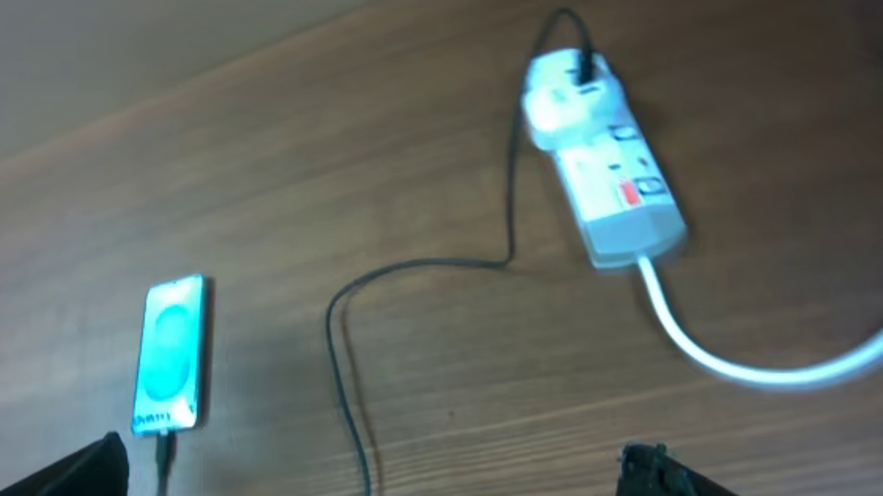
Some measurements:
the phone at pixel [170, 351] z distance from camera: 46.8 cm
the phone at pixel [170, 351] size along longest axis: 14.6 cm
